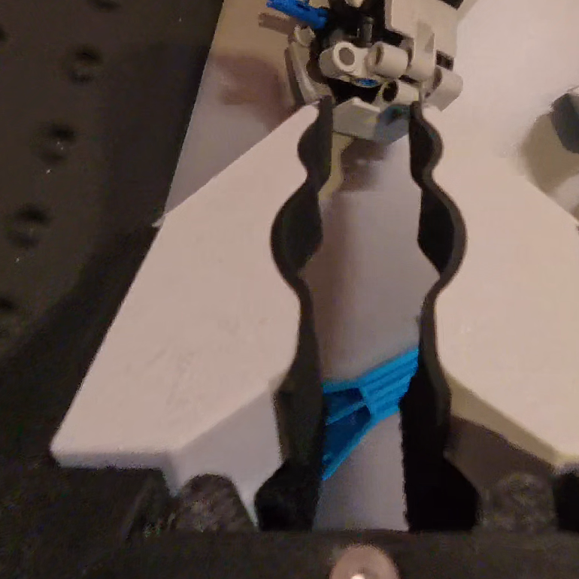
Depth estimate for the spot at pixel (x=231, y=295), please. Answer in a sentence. The spot at pixel (x=231, y=295) sits about 3.3 inches away.
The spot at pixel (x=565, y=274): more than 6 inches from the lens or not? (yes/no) no
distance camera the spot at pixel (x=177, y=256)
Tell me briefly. Maybe 3.6 inches.
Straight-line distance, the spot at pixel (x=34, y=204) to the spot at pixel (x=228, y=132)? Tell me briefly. 2.2 inches
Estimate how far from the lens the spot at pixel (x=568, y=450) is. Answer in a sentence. It's roughly 2.6 inches from the lens.
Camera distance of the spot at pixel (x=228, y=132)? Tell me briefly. About 7.0 inches from the camera.
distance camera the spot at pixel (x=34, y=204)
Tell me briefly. Depth: 6.2 inches.
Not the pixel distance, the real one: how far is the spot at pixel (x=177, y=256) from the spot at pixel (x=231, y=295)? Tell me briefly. Somewhere around 0.5 inches.
